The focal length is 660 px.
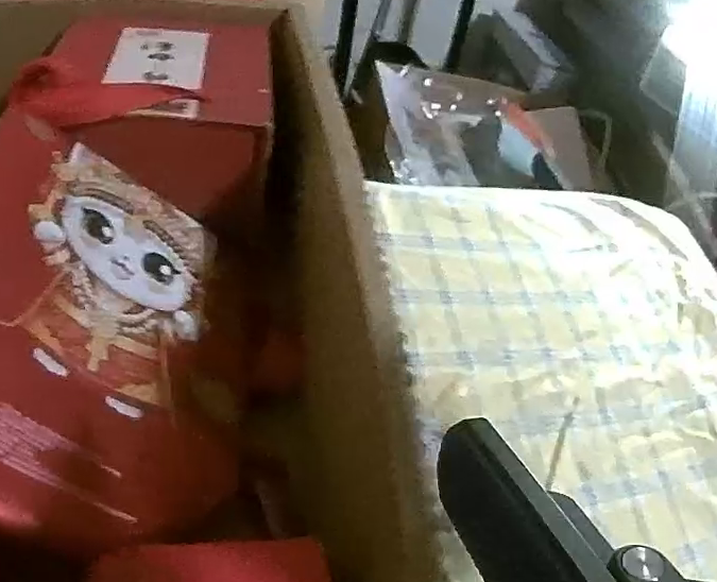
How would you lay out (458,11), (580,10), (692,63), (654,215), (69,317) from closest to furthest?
(69,317) → (654,215) → (692,63) → (580,10) → (458,11)

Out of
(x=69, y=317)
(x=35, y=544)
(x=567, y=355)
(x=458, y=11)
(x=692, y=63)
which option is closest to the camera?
(x=35, y=544)

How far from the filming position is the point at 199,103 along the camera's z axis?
293mm

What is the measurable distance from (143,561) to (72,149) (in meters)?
0.19

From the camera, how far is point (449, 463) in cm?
11.0

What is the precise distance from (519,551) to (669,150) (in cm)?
81.6

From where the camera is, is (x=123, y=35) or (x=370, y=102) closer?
(x=123, y=35)

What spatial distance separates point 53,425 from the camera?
0.20 metres

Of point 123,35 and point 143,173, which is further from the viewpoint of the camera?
point 123,35

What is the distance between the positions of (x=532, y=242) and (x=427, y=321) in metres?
0.12

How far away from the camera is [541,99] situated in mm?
944

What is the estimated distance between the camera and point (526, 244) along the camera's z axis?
451 mm

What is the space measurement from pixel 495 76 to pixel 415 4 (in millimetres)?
200

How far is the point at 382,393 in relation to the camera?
0.631 ft

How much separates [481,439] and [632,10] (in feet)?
3.53

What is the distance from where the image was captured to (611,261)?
46.5 cm

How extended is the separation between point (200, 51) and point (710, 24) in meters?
0.66

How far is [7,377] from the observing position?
0.622ft

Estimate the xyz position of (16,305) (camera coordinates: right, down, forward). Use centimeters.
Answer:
(-11.8, 0.6, 20.7)

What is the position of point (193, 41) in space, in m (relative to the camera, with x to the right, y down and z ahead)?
(-0.087, -0.139, 0.338)

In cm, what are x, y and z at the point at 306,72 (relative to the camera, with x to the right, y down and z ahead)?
(-2.3, -10.8, 31.4)

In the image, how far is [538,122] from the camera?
2.966ft

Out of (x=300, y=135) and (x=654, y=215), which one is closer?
(x=300, y=135)
